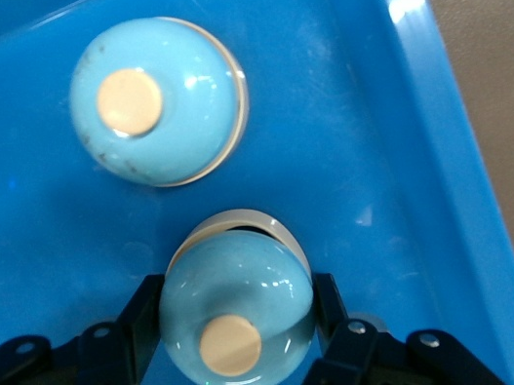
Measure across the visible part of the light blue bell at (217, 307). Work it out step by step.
Actual span ≈ 5.3 cm
Edge pixels: (159, 307), (312, 307)
Span in the image = 312 - 159 = 153 px
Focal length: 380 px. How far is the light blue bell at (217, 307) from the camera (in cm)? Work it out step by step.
Depth = focal length × actual span / span in the image = 380 × 5.3 / 153 = 13.2 cm
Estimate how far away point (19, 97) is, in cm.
16.1
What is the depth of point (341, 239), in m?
0.156
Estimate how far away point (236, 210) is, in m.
0.158
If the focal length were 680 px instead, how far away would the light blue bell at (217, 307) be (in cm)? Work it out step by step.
Depth = focal length × actual span / span in the image = 680 × 5.3 / 153 = 23.6 cm
